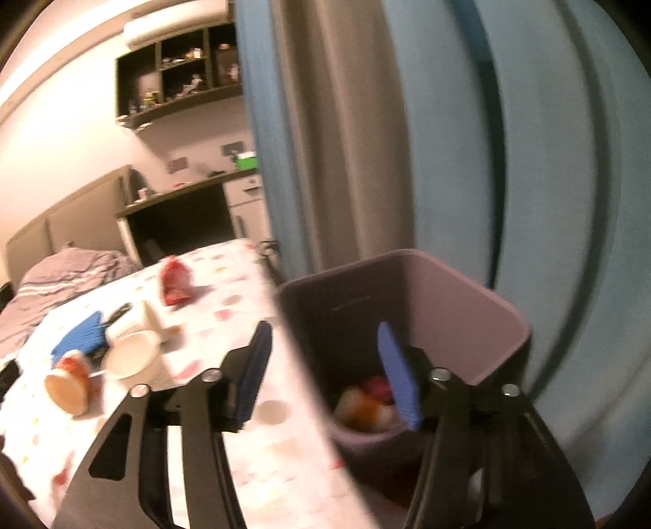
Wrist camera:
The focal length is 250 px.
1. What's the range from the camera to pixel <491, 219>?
That's 22.2 cm.
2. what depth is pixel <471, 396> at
Around 6.3 cm.
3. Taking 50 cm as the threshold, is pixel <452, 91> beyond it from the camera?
No.
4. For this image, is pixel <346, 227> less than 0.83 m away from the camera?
Yes.
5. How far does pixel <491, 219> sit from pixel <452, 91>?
Roughly 14.4 cm.
